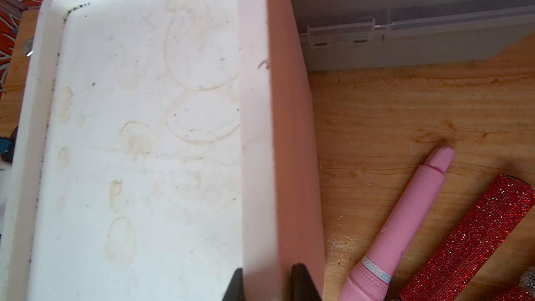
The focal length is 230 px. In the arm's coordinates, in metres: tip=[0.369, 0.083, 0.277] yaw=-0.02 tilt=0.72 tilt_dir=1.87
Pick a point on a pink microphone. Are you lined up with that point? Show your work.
Pink microphone: pixel (366, 285)
Where the gripper would land if lowered straight down: (273, 278)
Gap right in the picture: about 0.054 m
Gap up in the picture: about -0.063 m
Picture right, in the arm's axes = (cos(yaw), sin(yaw)) = (cos(-0.02), sin(-0.02)) = (1.000, -0.020)
Picture up, in the arm's axes = (-sin(yaw), cos(yaw)) = (0.020, 1.000)
Move = gap right * picture right + gap up * picture up = 0.054 * (1.000, -0.020) + (-0.063) * (0.020, 1.000) = (0.053, -0.064) m
Goal = tip + move = (0.369, 0.083) + (0.053, -0.064) = (0.422, 0.019) m
Distance to move = sqrt(0.053^2 + (-0.064)^2) = 0.083 m
Lined up (within 0.02 m)? 0.083 >= 0.02, so no
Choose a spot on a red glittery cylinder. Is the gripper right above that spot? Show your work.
Red glittery cylinder: pixel (510, 197)
Where the gripper would land if lowered straight down: (273, 278)
Gap right in the picture: about 0.212 m
Gap up in the picture: about 0.034 m
Picture right, in the arm's axes = (cos(yaw), sin(yaw)) = (cos(-0.02), sin(-0.02)) = (1.000, -0.020)
Picture up, in the arm's axes = (-sin(yaw), cos(yaw)) = (0.020, 1.000)
Move = gap right * picture right + gap up * picture up = 0.212 * (1.000, -0.020) + 0.034 * (0.020, 1.000) = (0.213, 0.030) m
Goal = tip + move = (0.369, 0.083) + (0.213, 0.030) = (0.582, 0.113) m
Distance to move = sqrt(0.213^2 + 0.030^2) = 0.215 m
Lined up (within 0.02 m)? 0.215 >= 0.02, so no
